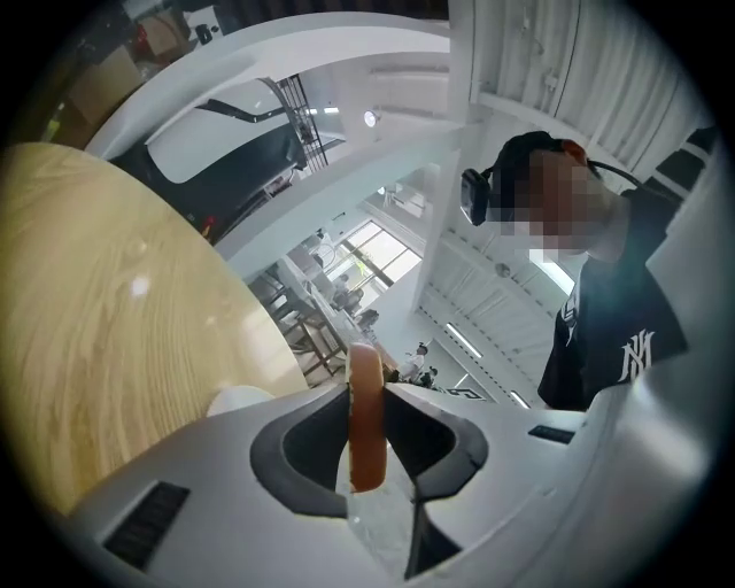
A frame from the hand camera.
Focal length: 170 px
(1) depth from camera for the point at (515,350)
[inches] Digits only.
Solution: 111.9
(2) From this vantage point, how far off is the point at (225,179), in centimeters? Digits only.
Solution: 69.7
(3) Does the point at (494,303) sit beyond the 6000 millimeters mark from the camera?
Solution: no
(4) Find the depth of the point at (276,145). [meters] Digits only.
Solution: 0.755
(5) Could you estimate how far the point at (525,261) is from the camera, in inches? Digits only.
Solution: 66.2
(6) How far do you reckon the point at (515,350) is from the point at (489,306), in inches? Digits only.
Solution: 48.5
